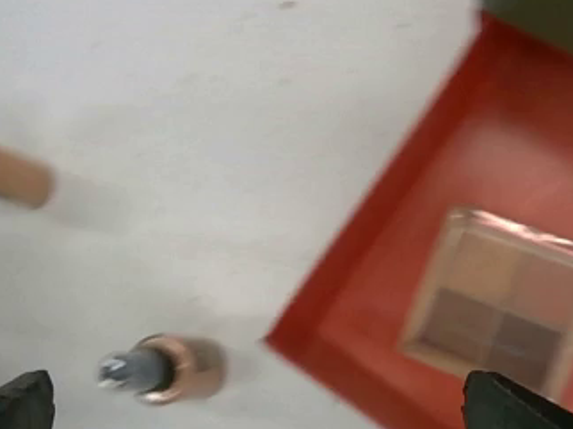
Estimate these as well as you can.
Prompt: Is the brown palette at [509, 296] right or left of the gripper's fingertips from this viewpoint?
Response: right

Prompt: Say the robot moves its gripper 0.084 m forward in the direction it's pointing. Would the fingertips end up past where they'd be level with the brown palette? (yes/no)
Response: No.

